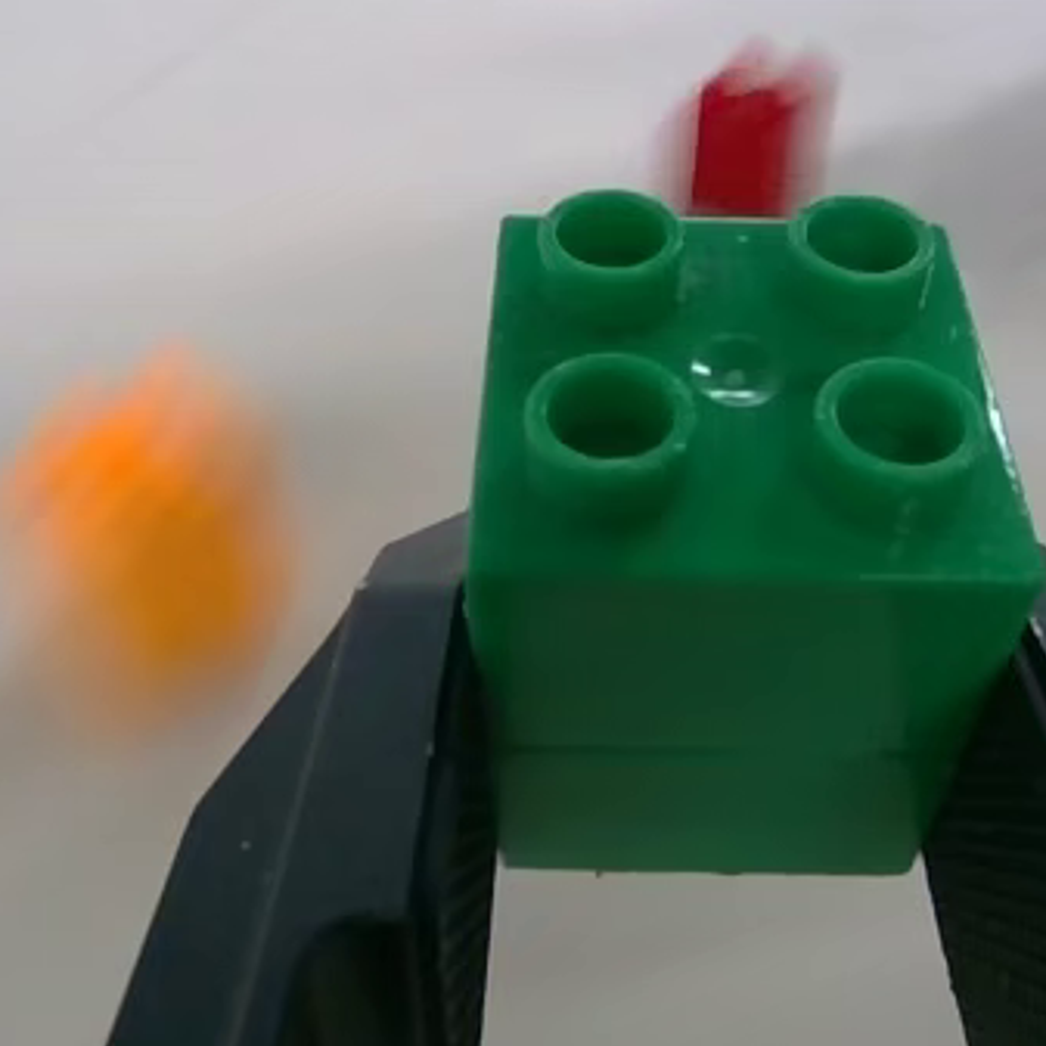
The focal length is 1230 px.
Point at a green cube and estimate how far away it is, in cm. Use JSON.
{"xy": [752, 563], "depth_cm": 6.9}
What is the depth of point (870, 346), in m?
0.08
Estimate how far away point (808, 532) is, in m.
0.07
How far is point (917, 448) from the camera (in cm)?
7.6
